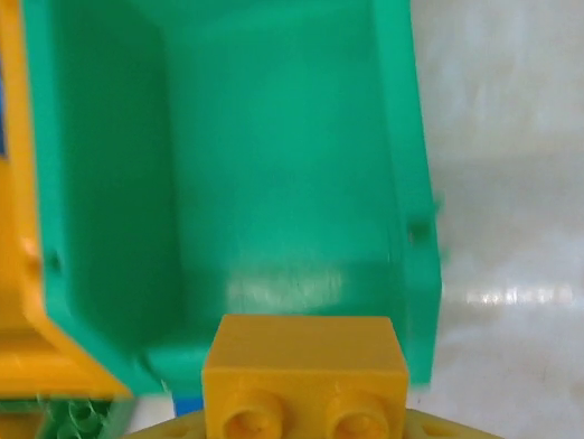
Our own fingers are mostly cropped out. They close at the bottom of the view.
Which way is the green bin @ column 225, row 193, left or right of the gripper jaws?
left

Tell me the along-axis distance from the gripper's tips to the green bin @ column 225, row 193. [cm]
13.2

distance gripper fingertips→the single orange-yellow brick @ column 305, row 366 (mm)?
30

